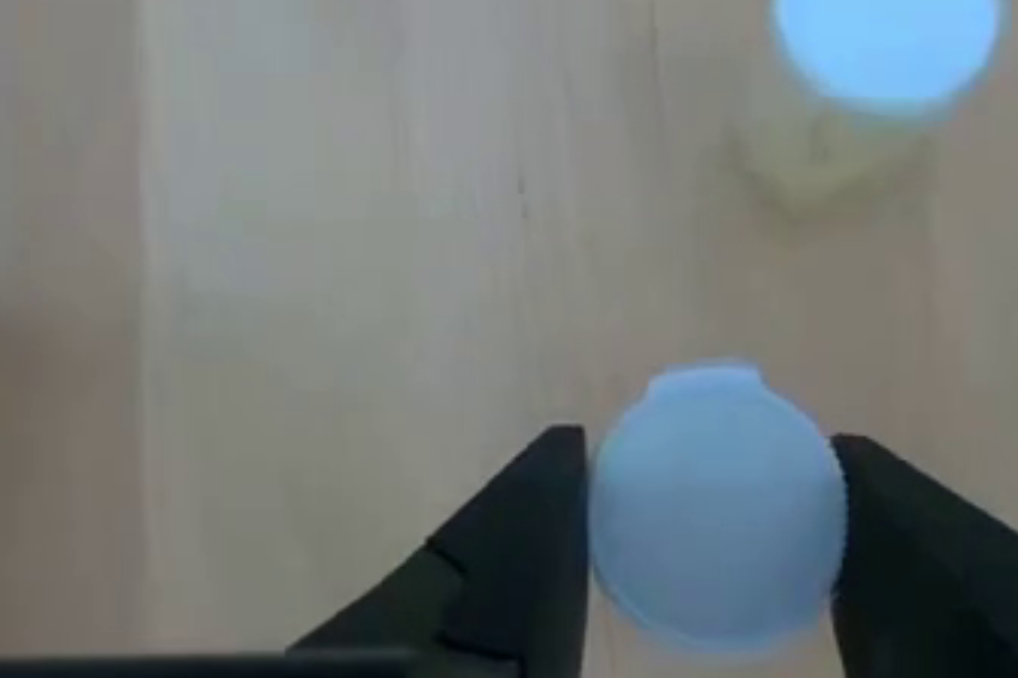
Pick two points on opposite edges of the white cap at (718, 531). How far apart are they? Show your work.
Physical size ≈ 2.7 cm
Opposite edges: (718, 364), (718, 649)
Size in the image = 649 − 364 = 285 px
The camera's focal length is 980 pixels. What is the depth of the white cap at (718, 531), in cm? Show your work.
Distance = focal length × physical size / size in the image = 980 × 2.7 / 285 = 9.3 cm
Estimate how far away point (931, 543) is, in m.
0.08
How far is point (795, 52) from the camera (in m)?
0.11
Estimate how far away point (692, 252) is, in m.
0.17
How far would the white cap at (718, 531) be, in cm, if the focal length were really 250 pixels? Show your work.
Distance = focal length × physical size / size in the image = 250 × 2.7 / 285 = 2.4 cm
